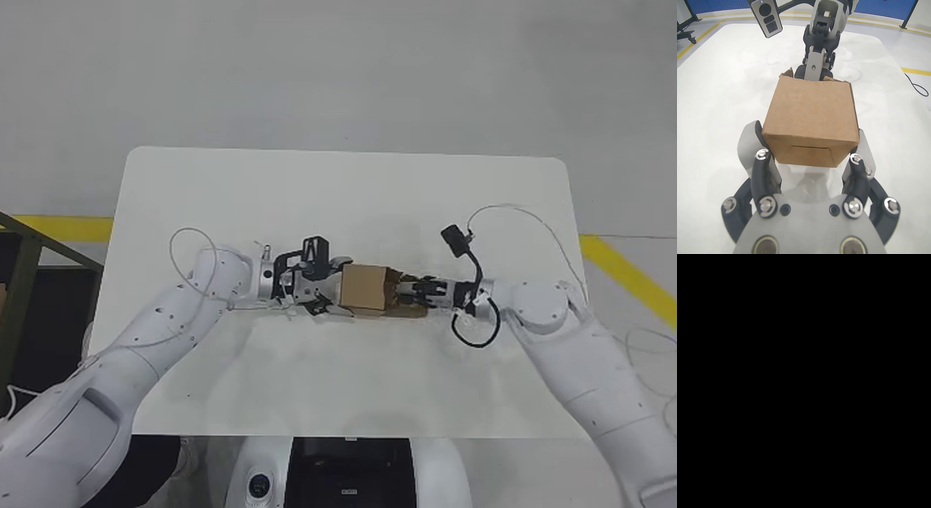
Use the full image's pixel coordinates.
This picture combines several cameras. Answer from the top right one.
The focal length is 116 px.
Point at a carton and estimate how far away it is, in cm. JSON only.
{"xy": [811, 116], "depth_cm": 9.9}
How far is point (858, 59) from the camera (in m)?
0.323
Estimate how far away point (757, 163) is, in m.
0.077
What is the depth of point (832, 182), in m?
0.151
